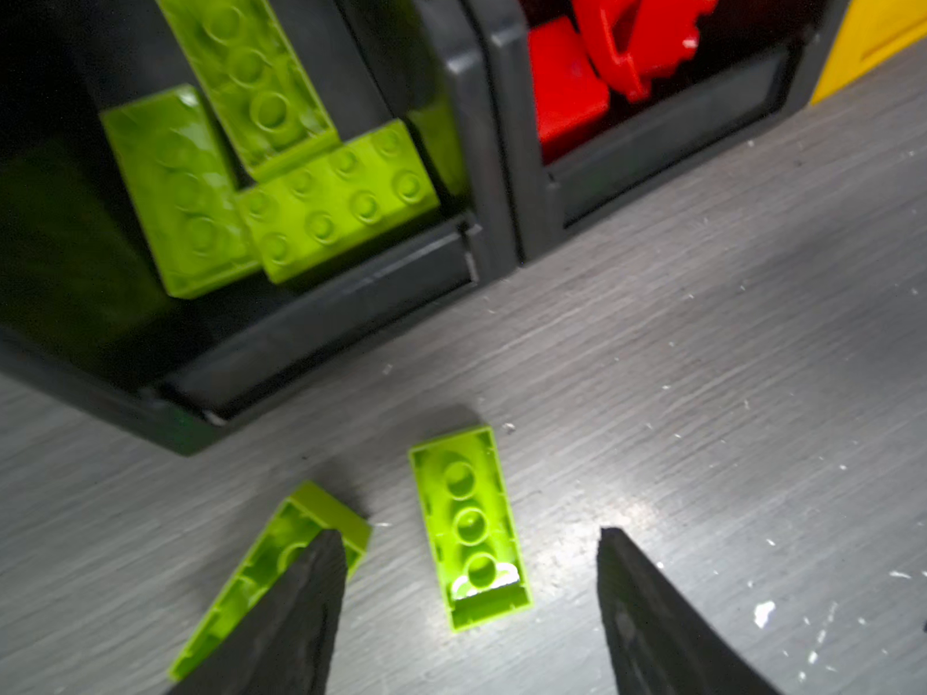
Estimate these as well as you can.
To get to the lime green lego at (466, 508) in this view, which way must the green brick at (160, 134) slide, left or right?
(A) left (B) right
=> B
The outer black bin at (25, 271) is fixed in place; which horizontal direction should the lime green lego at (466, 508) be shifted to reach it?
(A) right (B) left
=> B
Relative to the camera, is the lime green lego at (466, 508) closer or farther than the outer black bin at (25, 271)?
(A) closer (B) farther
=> B
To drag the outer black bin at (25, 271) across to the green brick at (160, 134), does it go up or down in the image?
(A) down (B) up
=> B
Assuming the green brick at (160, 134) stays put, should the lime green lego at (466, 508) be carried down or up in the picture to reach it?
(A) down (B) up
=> B
